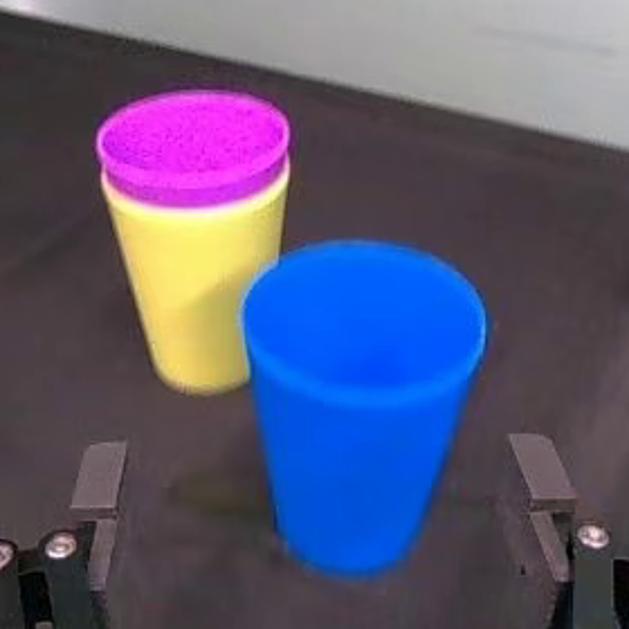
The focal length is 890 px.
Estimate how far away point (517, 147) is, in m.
0.480
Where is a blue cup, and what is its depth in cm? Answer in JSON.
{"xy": [365, 400], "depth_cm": 20.5}
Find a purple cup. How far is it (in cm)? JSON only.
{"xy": [192, 147], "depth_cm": 31.6}
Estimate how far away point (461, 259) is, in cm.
39.6
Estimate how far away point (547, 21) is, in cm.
72.5
